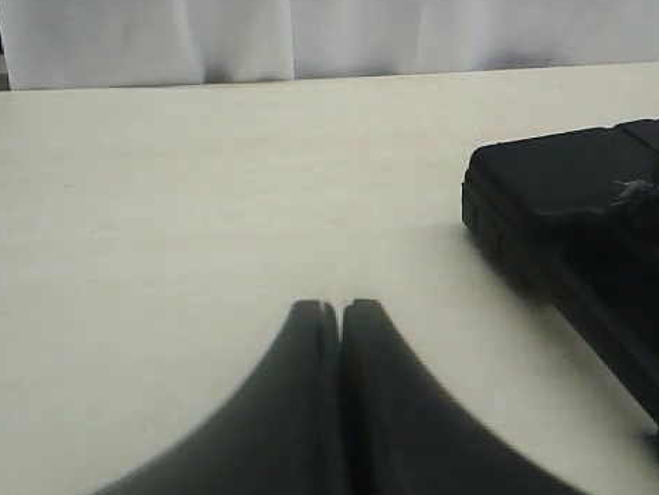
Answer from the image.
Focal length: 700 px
Kindly provide the distance between the spot at pixel x=272, y=67 and the spot at pixel x=466, y=332.
A: 124.2 cm
B: 37.5 cm
C: 20.6 cm
D: 68.2 cm
B: 37.5 cm

The spot at pixel x=167, y=70 is how far from the spot at pixel x=77, y=124?
A: 4.8 cm
B: 10.3 cm
B: 10.3 cm

Which has the lower depth value, the spot at pixel x=326, y=236 or the spot at pixel x=167, y=70?
A: the spot at pixel x=326, y=236
B: the spot at pixel x=167, y=70
A: the spot at pixel x=326, y=236

Depth estimate for the spot at pixel x=553, y=267, please.
A: 37.1 cm
B: 20.5 cm
A: 37.1 cm

Would the spot at pixel x=466, y=332 be more than 20 cm from the camera in this shot?
A: No
B: Yes
B: Yes

Quick check: how far is the spot at pixel x=326, y=236 from the spot at pixel x=201, y=241?
A: 1.7 cm
B: 3.7 cm
C: 18.0 cm
D: 8.2 cm
D: 8.2 cm

